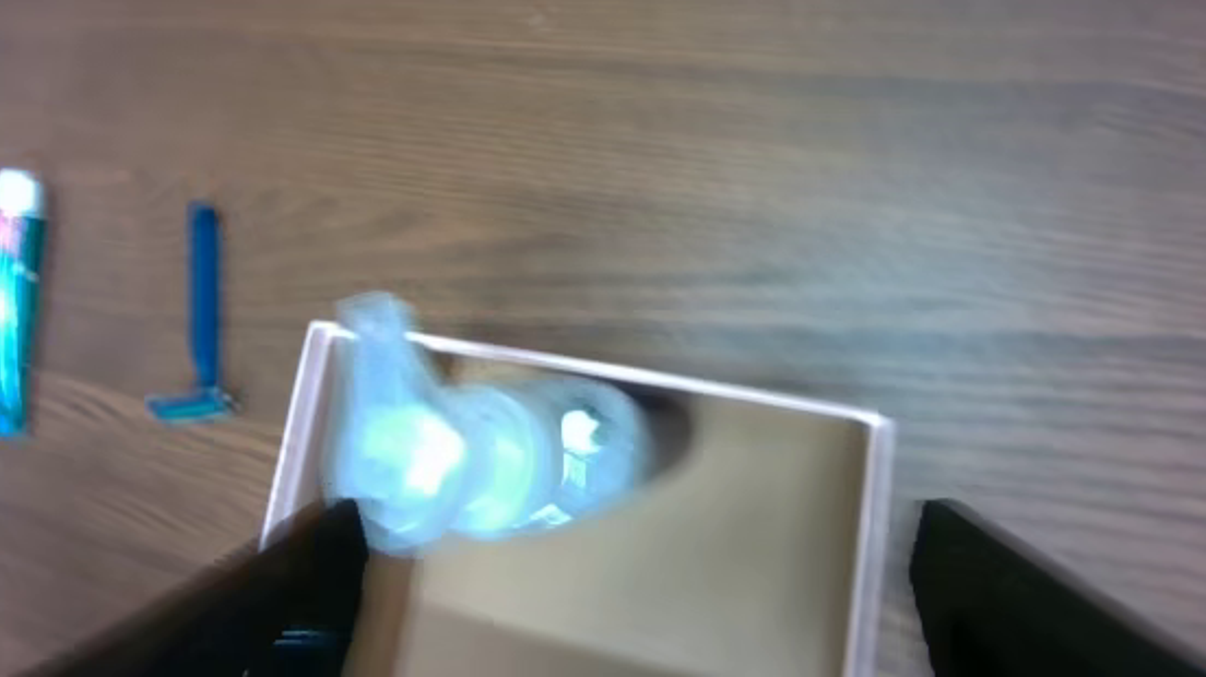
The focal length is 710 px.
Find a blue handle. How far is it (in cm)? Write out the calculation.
Position in the image: (204, 232)
Opposite edges: (203, 204), (203, 387)
Size in the image = 387 - 204 = 183 px
True size ≈ 9.8 cm
Depth = focal length · true size / size in the image = 710 · 9.8 / 183 = 38.0 cm
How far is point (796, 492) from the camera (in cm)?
29.1
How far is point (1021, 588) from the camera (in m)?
0.067
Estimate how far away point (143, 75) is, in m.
0.420
